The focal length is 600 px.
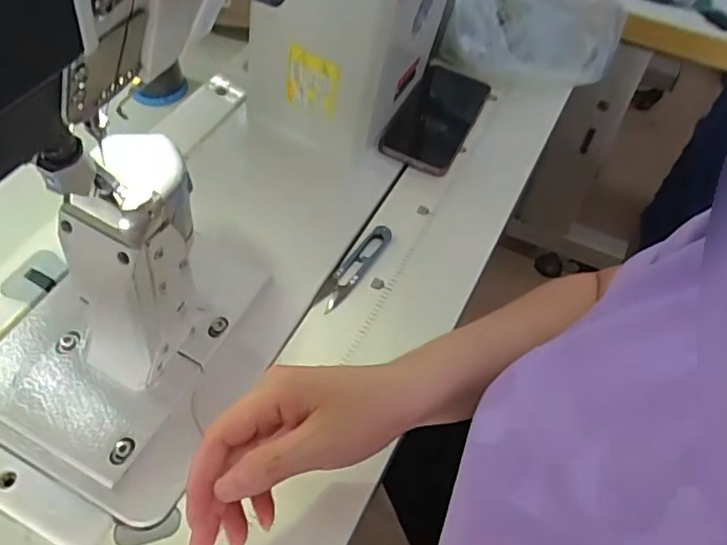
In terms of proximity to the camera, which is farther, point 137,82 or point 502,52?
point 502,52

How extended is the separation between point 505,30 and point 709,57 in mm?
300

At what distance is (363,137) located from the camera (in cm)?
60.9

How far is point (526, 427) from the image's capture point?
301mm

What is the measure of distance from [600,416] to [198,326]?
0.970ft

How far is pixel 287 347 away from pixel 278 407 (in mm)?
181

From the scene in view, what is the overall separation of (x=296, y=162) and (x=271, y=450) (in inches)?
15.86

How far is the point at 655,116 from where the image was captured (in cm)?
205.2

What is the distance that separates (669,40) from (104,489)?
81.4 centimetres

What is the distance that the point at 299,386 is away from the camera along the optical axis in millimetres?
317

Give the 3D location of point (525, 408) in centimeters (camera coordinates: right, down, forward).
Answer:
(8.2, 6.9, 30.9)

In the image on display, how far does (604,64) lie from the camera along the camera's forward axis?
2.407 feet

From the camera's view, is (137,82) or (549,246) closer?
(137,82)

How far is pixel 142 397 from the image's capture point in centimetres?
42.6

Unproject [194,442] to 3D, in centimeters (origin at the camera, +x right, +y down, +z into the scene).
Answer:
(-11.9, 12.0, 42.1)

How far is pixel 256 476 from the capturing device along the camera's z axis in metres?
0.302

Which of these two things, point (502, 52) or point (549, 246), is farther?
point (549, 246)

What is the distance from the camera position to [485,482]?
296 millimetres

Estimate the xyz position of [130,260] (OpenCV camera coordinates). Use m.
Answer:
(-0.127, -0.007, 0.327)

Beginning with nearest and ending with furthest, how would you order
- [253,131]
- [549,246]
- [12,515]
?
[12,515], [253,131], [549,246]

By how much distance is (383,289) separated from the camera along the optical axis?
53.1cm

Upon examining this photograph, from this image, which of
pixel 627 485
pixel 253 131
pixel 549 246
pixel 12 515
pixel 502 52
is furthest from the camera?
pixel 549 246

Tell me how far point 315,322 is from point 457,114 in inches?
12.57
